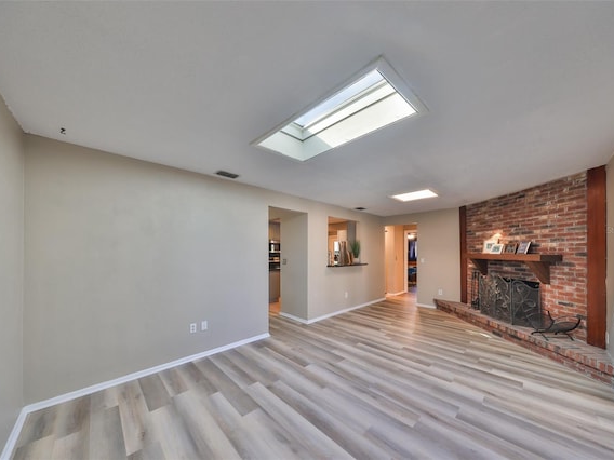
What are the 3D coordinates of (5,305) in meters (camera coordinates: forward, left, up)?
(1.71, 2.20, -0.55)

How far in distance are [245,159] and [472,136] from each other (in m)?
2.18

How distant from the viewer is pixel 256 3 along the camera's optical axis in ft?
3.30

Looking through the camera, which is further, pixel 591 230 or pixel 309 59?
pixel 591 230

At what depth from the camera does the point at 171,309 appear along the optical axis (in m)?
2.92

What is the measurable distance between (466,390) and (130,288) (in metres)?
3.66

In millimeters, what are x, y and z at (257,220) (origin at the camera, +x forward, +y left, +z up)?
(3875, 796, 149)

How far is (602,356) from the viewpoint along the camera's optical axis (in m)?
2.82

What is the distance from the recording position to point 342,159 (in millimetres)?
2725

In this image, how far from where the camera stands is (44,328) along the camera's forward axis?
215 centimetres

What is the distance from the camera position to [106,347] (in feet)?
8.06

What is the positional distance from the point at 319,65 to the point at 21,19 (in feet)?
4.49

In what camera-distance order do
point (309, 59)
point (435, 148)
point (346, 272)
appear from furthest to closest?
point (346, 272) → point (435, 148) → point (309, 59)

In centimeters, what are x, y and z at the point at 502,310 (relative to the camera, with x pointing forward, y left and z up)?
(432, -332, -137)

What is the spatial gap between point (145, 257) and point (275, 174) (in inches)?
72.3

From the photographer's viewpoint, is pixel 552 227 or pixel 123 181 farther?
pixel 552 227

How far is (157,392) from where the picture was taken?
2.38 m

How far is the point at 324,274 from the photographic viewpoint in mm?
5094

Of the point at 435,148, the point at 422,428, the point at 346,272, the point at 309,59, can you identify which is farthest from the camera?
the point at 346,272

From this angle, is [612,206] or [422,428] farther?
[612,206]

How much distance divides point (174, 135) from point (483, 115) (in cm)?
250

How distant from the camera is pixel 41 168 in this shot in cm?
217

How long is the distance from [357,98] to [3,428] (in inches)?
138
